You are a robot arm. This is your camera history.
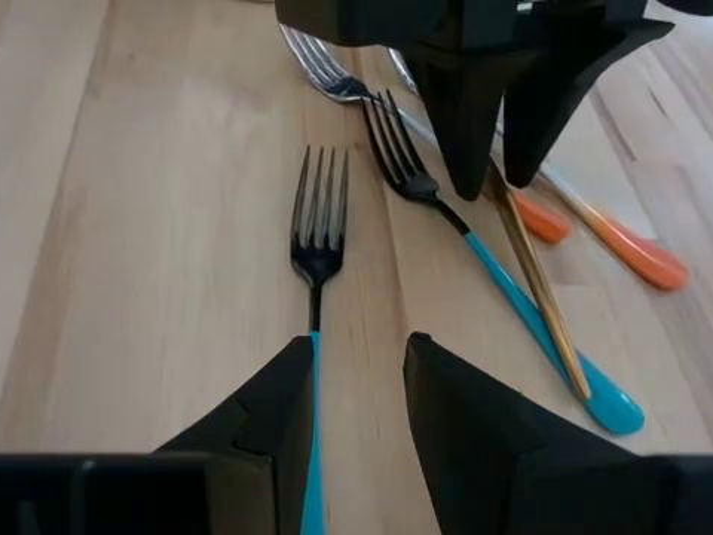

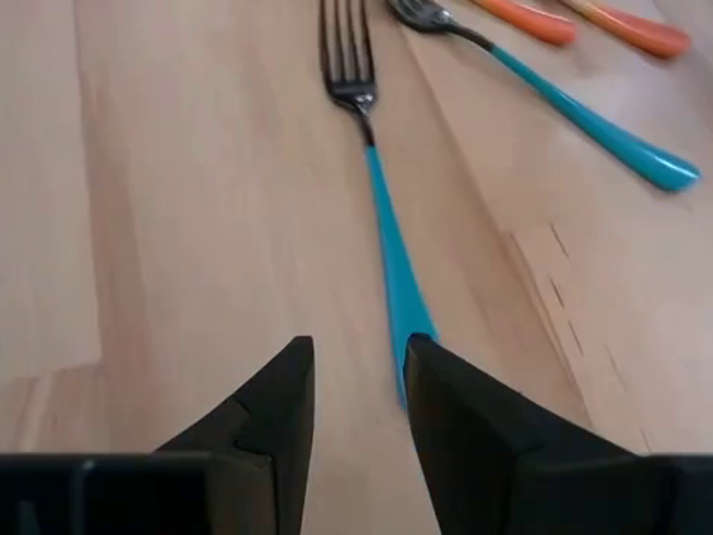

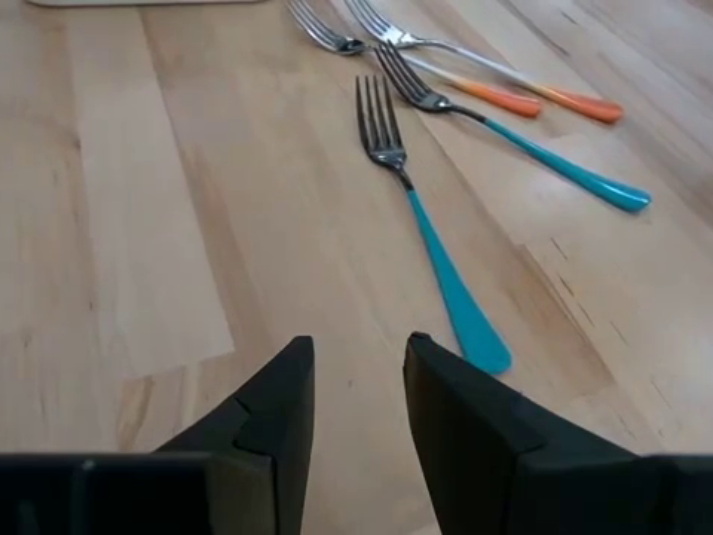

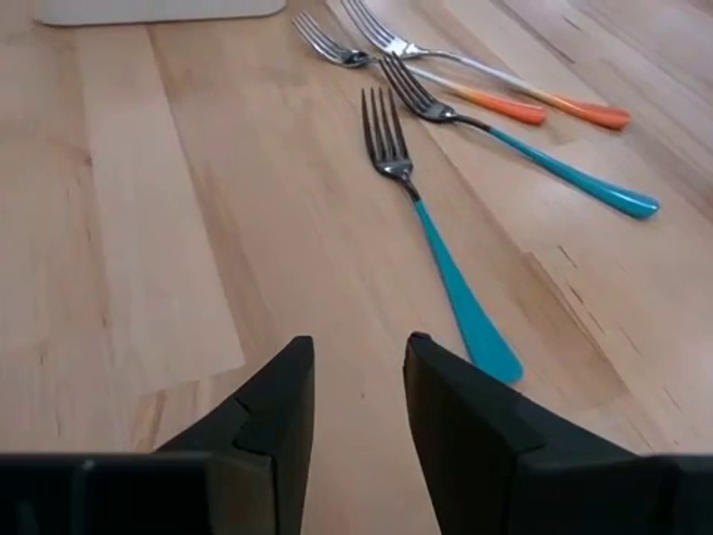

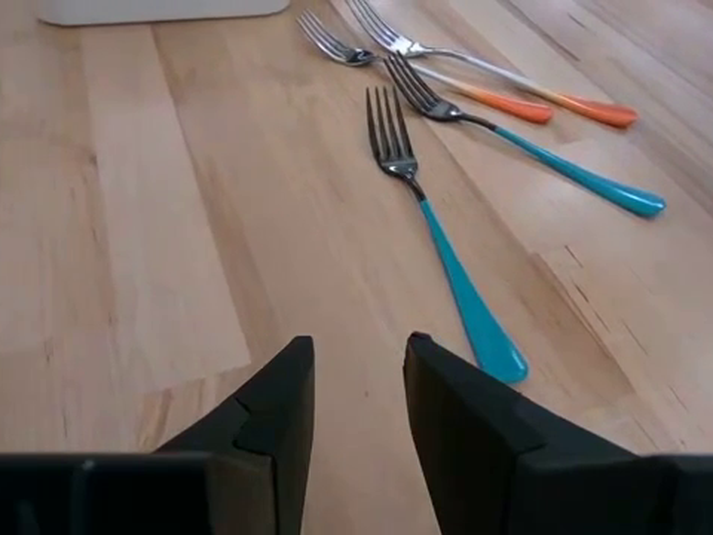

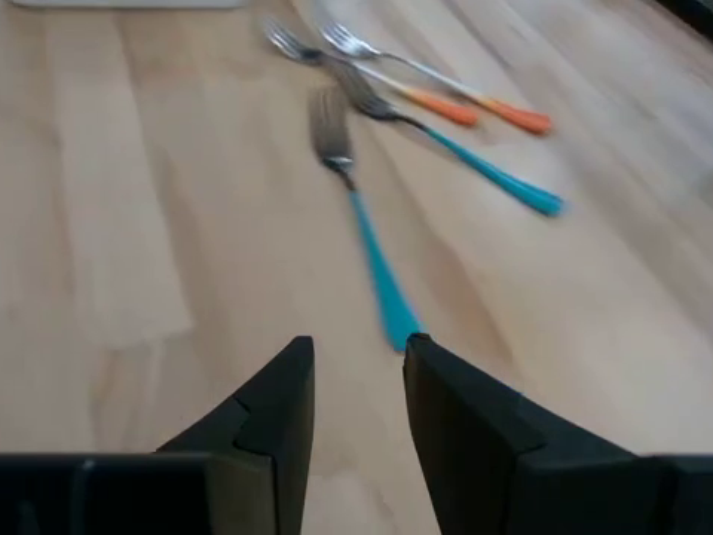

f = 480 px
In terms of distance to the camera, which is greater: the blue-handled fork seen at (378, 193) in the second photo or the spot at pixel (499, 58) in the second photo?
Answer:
The spot at pixel (499, 58) in the second photo.
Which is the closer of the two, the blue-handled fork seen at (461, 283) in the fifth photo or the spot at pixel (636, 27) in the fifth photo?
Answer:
The blue-handled fork seen at (461, 283) in the fifth photo.
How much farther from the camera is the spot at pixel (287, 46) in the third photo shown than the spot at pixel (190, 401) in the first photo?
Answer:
16.0 centimetres.
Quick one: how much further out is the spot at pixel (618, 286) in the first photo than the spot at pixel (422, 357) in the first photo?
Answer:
12.9 centimetres.
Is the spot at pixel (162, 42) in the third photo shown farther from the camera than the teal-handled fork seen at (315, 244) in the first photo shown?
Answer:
Yep.
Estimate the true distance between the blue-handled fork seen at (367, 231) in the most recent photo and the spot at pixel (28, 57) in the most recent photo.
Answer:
25.0 centimetres.
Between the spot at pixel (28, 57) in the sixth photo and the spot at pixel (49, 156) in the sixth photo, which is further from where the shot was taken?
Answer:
The spot at pixel (28, 57) in the sixth photo.
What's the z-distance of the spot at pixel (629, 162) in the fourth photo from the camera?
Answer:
29.3 centimetres.
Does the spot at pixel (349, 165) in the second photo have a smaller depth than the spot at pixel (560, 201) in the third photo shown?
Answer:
Yep.
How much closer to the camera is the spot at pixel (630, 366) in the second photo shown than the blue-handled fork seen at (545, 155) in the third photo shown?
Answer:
11.3 centimetres.
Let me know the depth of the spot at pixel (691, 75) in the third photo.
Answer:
36.6 centimetres.
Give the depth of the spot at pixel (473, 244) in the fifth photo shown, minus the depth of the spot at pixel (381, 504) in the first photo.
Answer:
8.2 centimetres.
